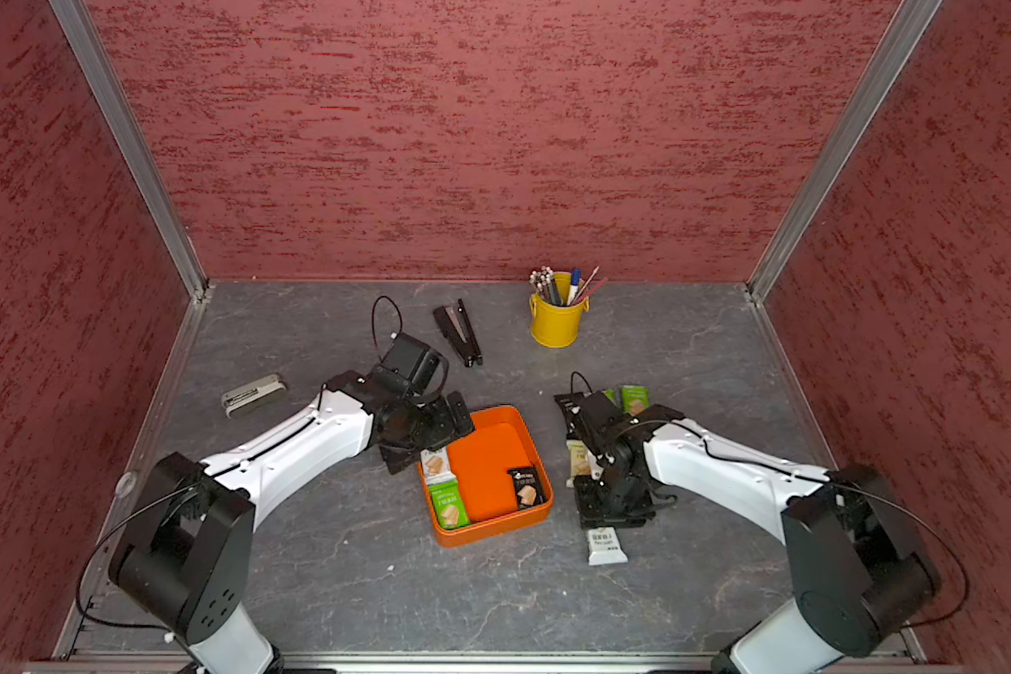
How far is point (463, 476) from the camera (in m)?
0.947
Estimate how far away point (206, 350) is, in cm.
112.7
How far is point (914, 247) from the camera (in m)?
0.866
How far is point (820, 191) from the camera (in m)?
1.067
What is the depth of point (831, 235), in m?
1.050
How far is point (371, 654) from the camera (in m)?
0.809
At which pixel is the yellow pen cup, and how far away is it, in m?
(555, 326), 1.113 m
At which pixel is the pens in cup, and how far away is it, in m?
(569, 286), 1.097 m
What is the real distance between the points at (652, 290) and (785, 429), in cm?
37.2
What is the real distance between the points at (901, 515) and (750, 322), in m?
0.820
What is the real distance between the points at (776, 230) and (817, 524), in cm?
86.8
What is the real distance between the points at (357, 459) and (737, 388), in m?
0.697
